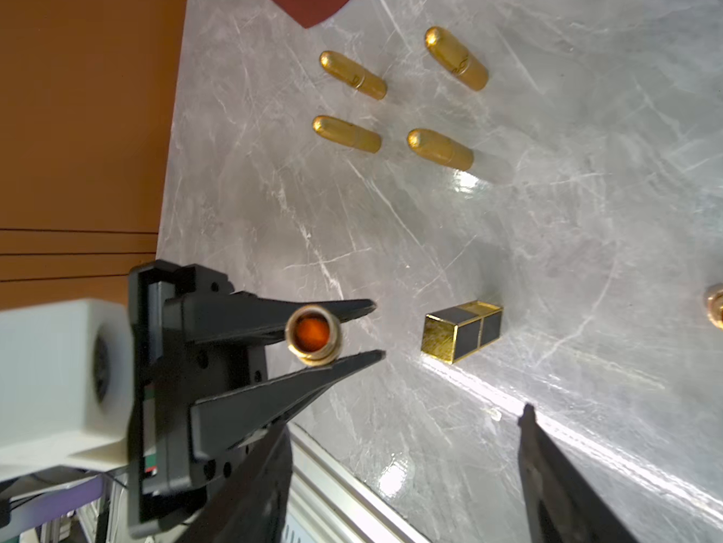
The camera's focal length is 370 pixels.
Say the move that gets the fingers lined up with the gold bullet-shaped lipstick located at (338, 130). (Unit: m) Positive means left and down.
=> (0.059, -0.023)
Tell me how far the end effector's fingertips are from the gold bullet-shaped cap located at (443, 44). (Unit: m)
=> 0.221
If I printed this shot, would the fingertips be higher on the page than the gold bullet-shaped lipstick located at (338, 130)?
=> no
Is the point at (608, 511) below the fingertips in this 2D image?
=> yes
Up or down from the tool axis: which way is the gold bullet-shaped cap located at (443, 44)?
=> up
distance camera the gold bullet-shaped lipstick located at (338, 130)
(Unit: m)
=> 0.307
